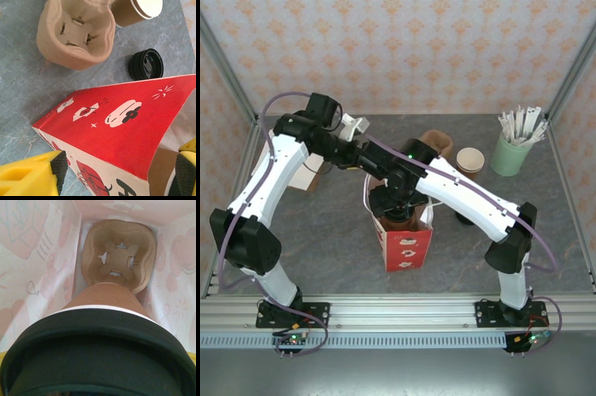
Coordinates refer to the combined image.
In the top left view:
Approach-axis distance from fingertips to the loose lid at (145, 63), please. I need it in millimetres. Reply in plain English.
The fingertips would come level with the loose lid at (145, 63) after a forward move of 345 mm.
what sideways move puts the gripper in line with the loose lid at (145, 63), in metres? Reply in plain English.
The off-center distance of the loose lid at (145, 63) from the gripper centerline is 0.062 m right.
